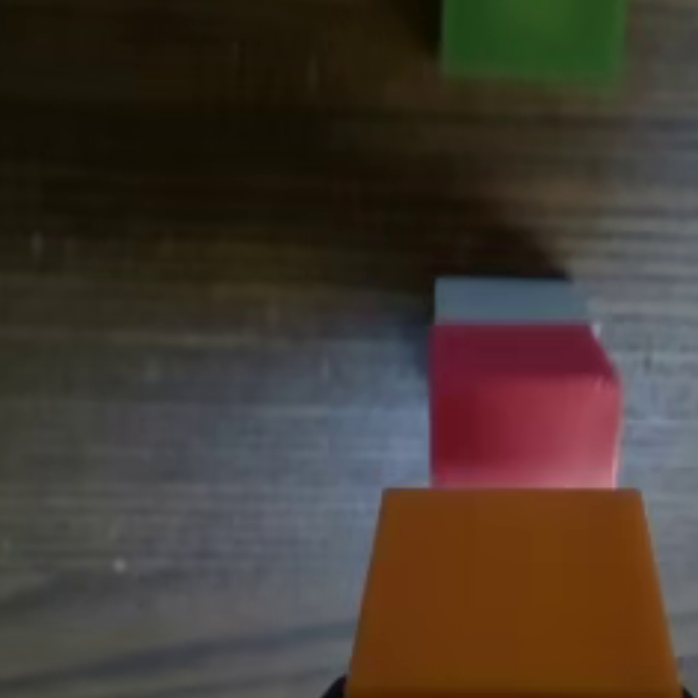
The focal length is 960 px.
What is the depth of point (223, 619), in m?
0.194
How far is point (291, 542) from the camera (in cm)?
18.9
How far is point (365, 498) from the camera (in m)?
0.187
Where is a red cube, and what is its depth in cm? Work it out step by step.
Location: (527, 388)
Edges: (433, 405), (619, 405)
Size in the image = 619 - 433 = 186 px
Physical size: about 2.4 cm
Distance = focal length * physical size / size in the image = 960 * 2.4 / 186 = 12.4 cm
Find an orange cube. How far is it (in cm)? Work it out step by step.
Location: (513, 690)
Edges: (347, 692), (678, 692)
Size in the image = 678 - 347 = 331 px
Physical size: about 2.7 cm
Distance = focal length * physical size / size in the image = 960 * 2.7 / 331 = 7.8 cm
